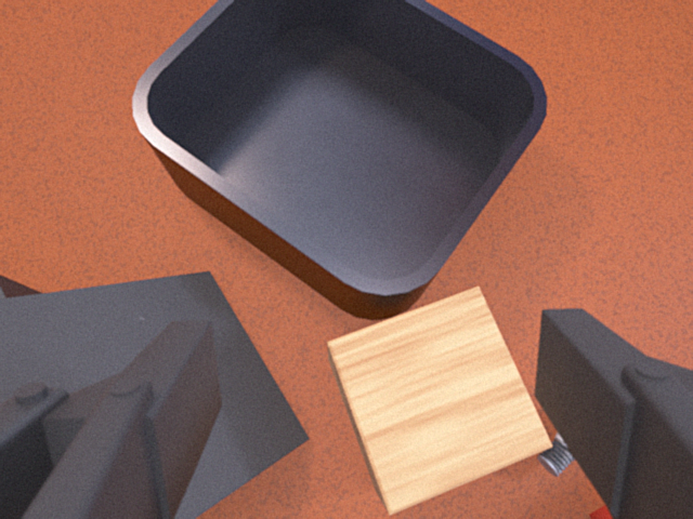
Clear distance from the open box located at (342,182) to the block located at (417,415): 0.8 cm
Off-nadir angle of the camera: 17°
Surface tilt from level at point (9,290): 90°
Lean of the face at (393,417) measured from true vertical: 90°
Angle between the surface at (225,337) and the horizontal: 52°
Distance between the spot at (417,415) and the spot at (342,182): 13.5 cm
